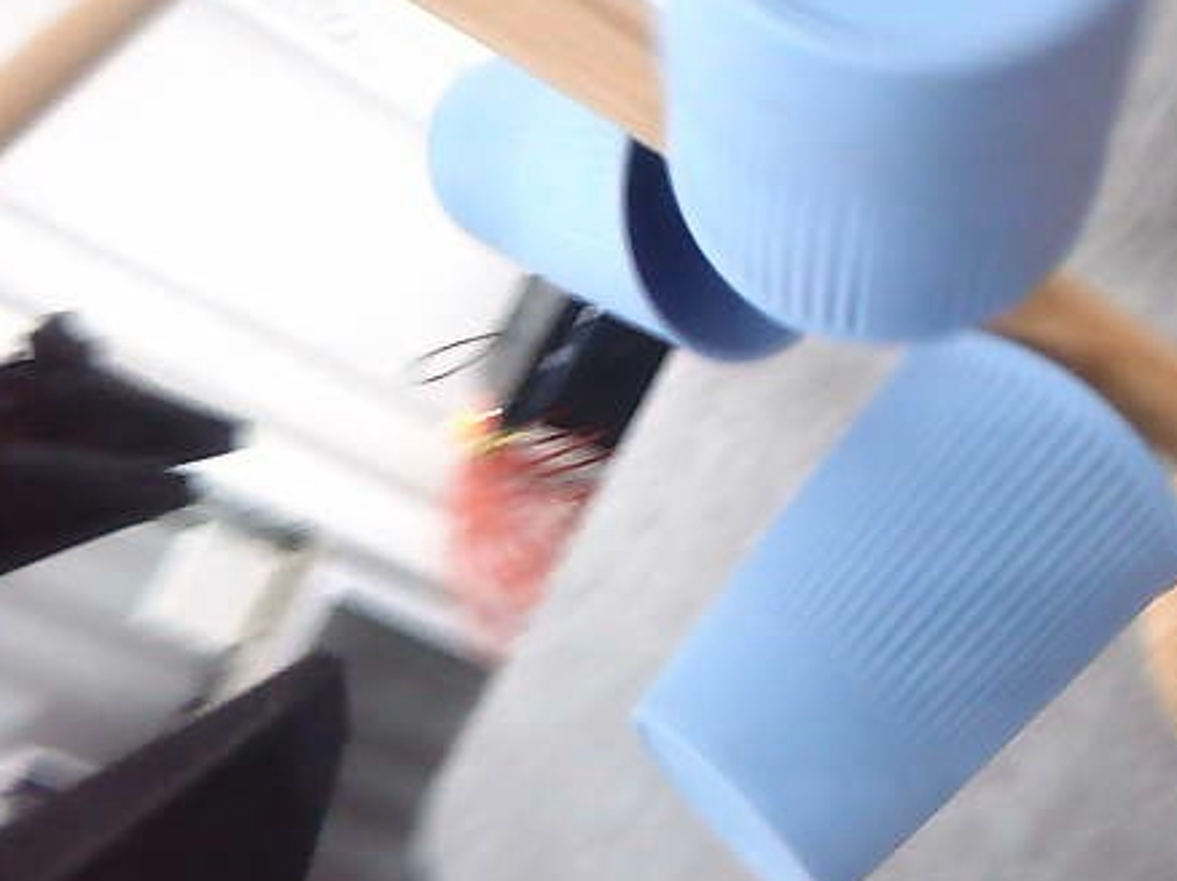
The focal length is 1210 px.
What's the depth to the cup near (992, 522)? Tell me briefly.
In camera coordinates, the cup near (992, 522) has a depth of 24.8 cm.
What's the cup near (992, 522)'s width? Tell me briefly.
Width-wise, the cup near (992, 522) comes in at 6.7 cm.
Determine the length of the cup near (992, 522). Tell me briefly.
At its longest, the cup near (992, 522) measures roughly 12.0 cm.
